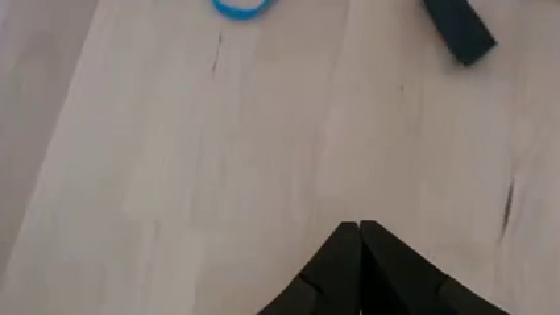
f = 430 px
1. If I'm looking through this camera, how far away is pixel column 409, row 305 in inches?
Approx. 2.5 inches.
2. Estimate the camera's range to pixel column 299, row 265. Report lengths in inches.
Approx. 8.1 inches.
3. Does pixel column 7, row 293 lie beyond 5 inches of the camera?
Yes.
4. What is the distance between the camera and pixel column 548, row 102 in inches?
Approx. 8.7 inches.
